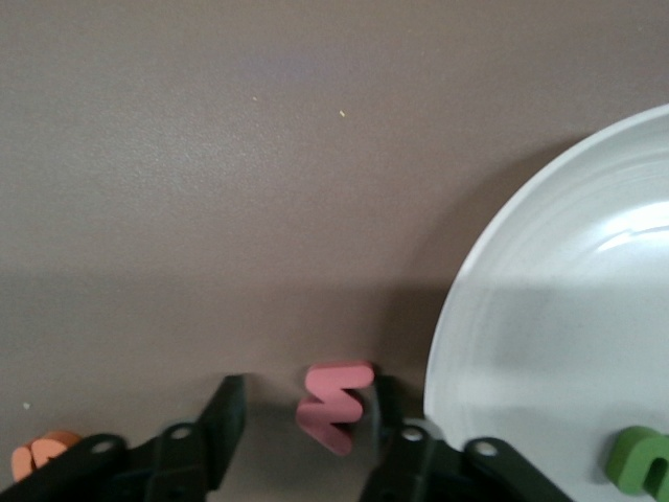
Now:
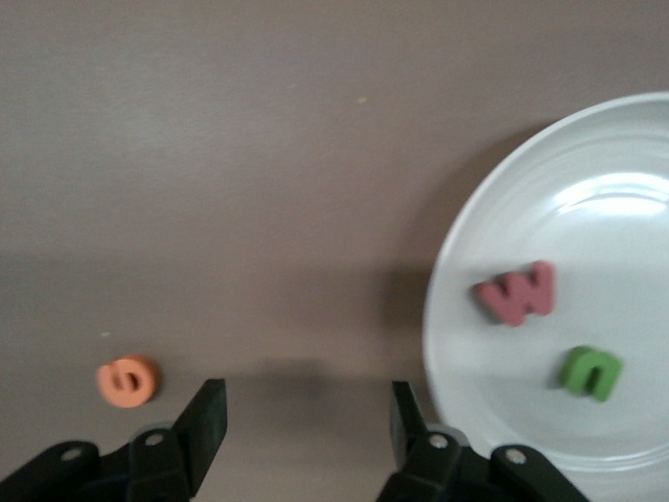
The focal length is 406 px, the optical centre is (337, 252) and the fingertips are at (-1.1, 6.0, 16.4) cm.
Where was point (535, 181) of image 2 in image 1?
[567, 209]
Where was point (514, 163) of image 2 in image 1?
[541, 186]
